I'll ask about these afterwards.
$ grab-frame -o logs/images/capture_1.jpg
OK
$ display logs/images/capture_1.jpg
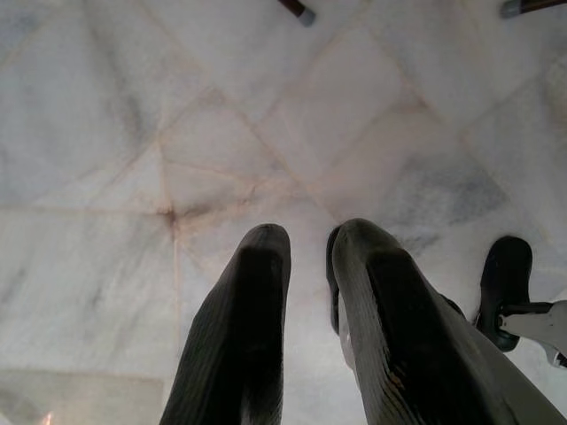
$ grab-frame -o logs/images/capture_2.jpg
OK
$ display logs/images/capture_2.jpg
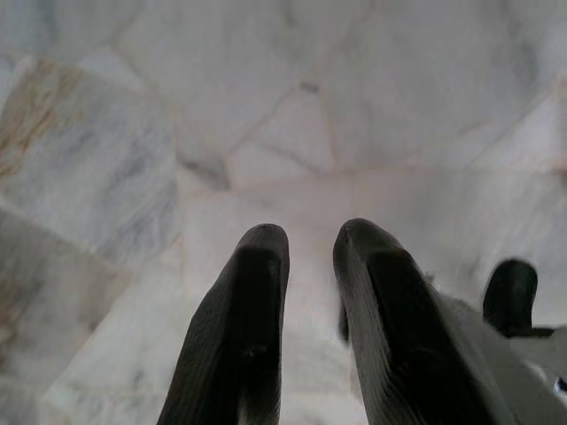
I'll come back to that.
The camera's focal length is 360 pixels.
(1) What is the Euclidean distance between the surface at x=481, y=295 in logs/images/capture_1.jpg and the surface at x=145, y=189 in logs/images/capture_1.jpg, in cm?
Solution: 64.3cm
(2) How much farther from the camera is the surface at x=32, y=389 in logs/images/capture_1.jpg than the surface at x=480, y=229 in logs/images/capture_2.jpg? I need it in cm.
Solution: 10.0cm
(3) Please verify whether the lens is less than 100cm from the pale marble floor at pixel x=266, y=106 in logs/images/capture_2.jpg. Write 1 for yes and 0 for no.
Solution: 1
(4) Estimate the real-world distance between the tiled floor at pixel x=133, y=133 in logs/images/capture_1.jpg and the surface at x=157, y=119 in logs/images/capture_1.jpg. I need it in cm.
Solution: 5.1cm
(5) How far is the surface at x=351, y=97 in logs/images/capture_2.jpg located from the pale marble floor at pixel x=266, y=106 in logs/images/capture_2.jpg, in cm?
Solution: 15.6cm
